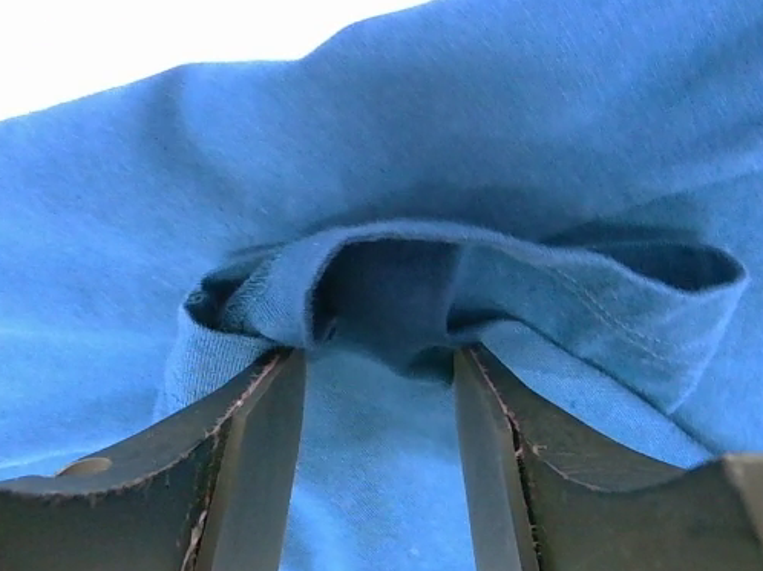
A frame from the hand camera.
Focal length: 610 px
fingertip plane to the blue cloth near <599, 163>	16 millimetres
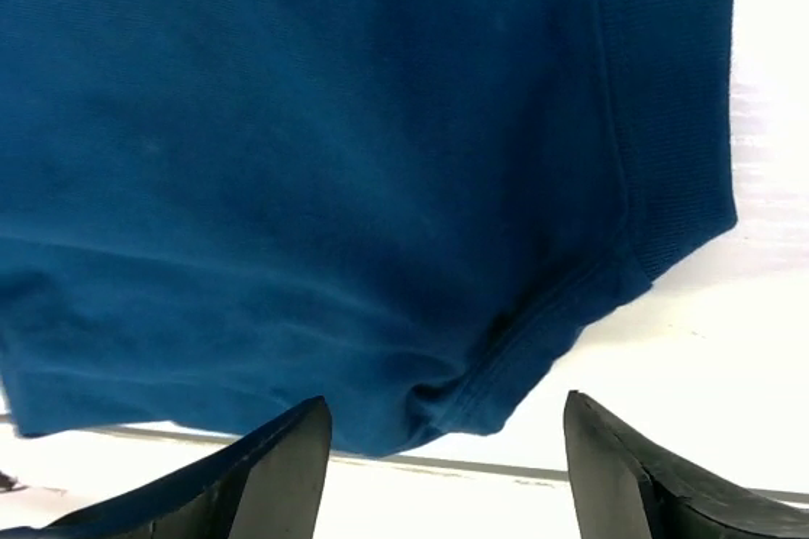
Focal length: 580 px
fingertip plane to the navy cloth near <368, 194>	35 millimetres
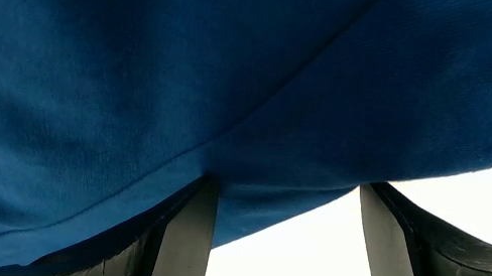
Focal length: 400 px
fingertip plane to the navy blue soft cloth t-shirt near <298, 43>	6 millimetres
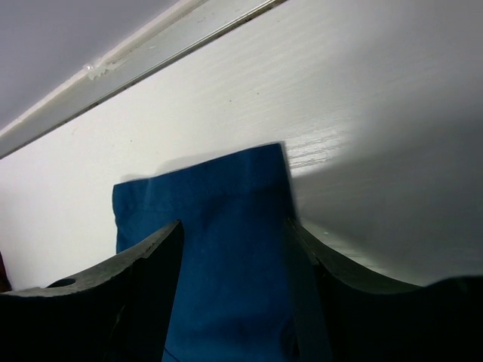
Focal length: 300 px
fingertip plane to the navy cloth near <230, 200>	21 millimetres
